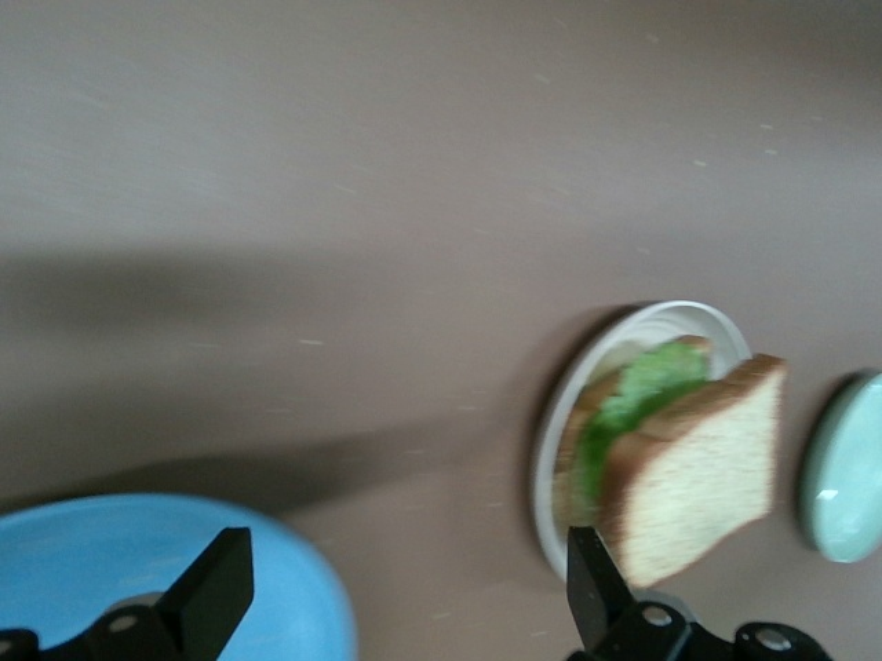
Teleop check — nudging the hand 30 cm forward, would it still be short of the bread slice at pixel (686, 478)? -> No.
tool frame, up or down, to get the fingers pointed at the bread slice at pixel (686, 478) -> down
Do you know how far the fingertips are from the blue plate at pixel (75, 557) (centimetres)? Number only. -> 13.7
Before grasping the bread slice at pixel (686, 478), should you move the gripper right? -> Yes.
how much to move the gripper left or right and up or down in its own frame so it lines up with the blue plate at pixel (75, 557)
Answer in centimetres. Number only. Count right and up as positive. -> [-13.0, -2.5]
